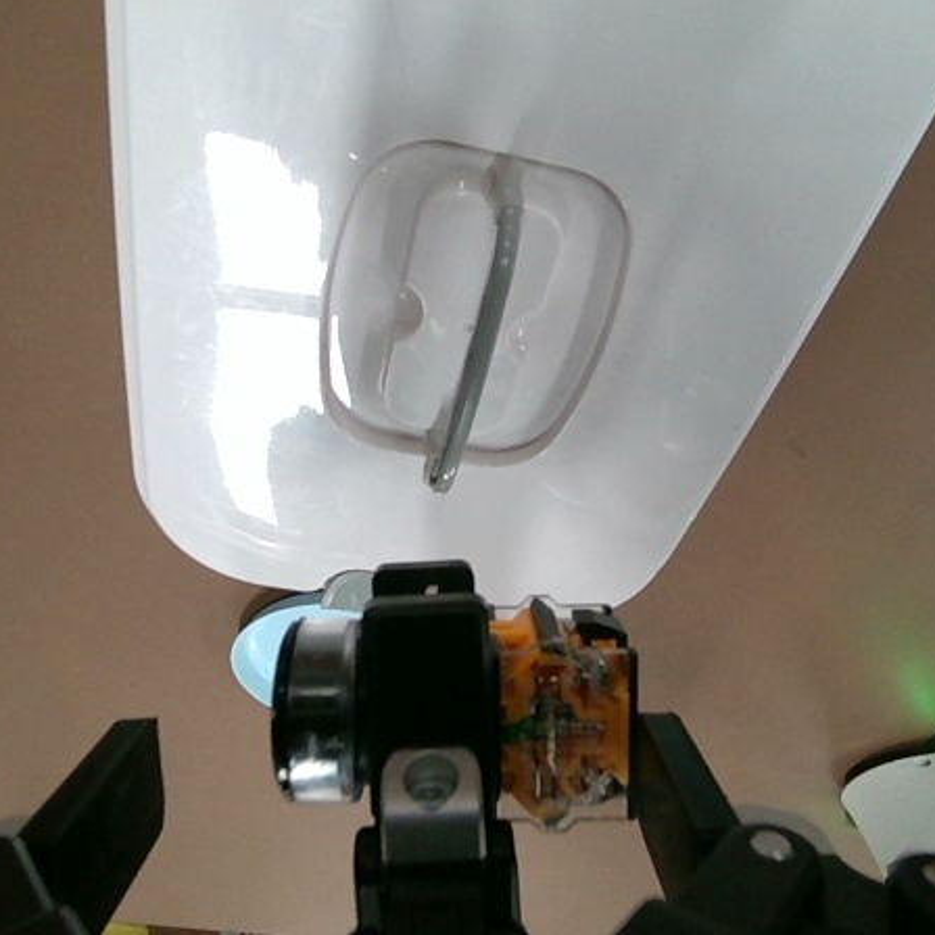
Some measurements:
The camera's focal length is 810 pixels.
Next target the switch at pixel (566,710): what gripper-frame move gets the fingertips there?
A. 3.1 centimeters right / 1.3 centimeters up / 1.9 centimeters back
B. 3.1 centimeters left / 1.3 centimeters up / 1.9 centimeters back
A
